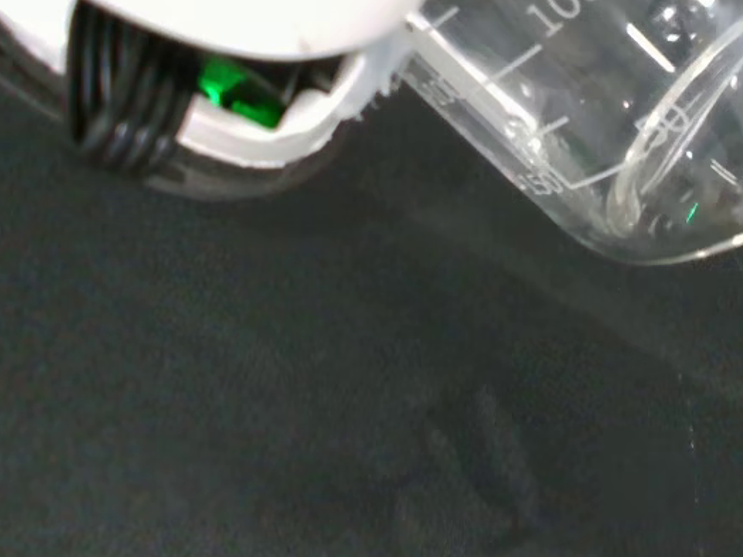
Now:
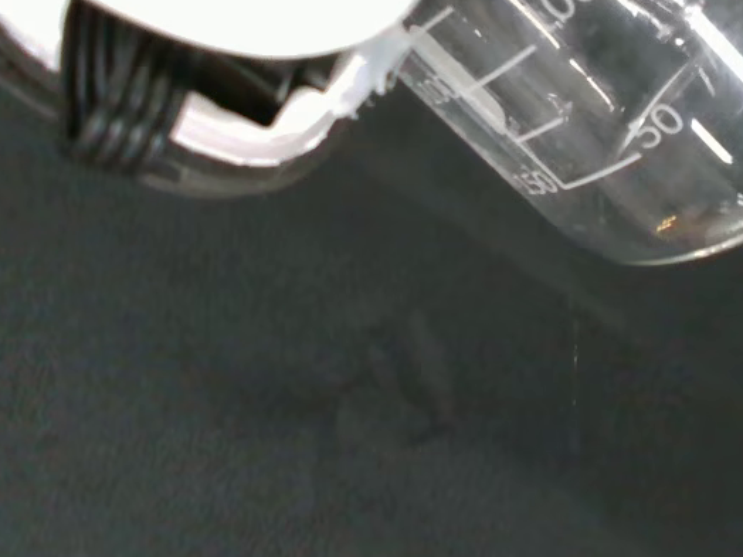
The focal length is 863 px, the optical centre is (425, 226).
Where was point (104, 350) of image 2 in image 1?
[122, 440]
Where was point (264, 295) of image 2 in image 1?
[302, 371]
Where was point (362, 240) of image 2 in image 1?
[412, 303]
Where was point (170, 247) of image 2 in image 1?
[195, 319]
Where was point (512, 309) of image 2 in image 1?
[603, 381]
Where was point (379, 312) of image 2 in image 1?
[438, 388]
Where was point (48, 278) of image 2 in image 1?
[62, 359]
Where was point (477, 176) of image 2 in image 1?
[545, 223]
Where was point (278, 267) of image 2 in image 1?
[317, 338]
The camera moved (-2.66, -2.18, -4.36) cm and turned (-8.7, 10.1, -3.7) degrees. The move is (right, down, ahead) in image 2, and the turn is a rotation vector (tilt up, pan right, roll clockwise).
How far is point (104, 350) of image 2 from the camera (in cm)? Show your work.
Same point in image 1: (122, 440)
Lens distortion: small
Without the rotation = (122, 440) rotated by (8.7, -10.1, 3.7) degrees = (-62, 291)
Shift in x = -62 - 104 = -166 px
Pixels from centre = -62 - 425 = -487 px
Depth = (focal length · move right - pixels from centre · move ahead) / shift = (863 · (-2.66) - (-487) · (-4.36)) / (-166) = (-2295.58 - 2123.32) / (-166) = -4418.9 / (-166) = 26.6 cm
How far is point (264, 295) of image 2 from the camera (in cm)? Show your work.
Same point in image 1: (302, 371)
Lens distortion: small
Without the rotation = (302, 371) rotated by (8.7, -10.1, 3.7) degrees = (138, 228)
Shift in x = 138 - 264 = -126 px
Pixels from centre = 138 - 425 = -287 px
Depth = (focal length · move right - pixels from centre · move ahead) / shift = (863 · (-2.66) - (-287) · (-4.36)) / (-126) = (-2295.58 - 1251.32) / (-126) = -3546.9 / (-126) = 28.2 cm
